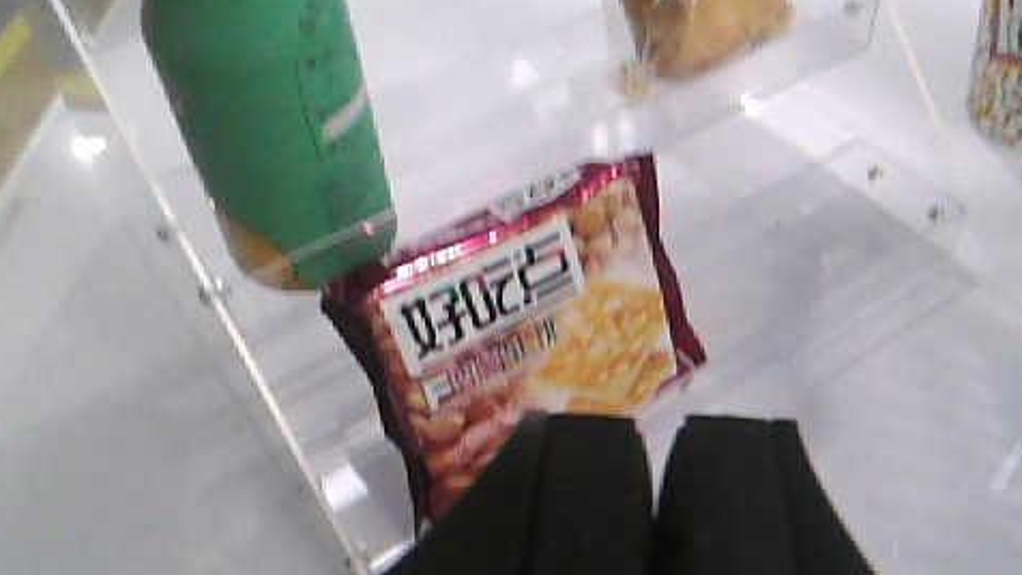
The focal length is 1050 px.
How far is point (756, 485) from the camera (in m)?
0.10
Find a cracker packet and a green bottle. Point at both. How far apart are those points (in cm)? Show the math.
Cracker packet: pixel (542, 301), depth ≈ 41.5 cm
Green bottle: pixel (245, 16), depth ≈ 33.1 cm
Difference in the image plane ≈ 12.5 cm
Depth difference = 41.5 - 33.1 = 8.4 cm
Straight-line distance = √(difference in the image plane² + depth difference²) = √(12.5² + 8.4²) = 15.1 cm
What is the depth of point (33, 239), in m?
0.58
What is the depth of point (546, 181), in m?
0.43
